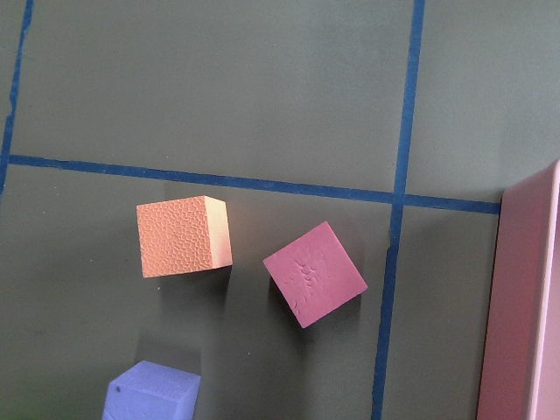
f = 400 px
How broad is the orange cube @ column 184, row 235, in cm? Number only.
7.9

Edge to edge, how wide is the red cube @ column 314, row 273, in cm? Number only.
6.0

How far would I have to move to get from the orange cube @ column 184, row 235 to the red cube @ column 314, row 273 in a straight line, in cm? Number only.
10.9

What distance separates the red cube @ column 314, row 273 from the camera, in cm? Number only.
31.5

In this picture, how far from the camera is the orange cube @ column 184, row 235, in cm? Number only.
32.8

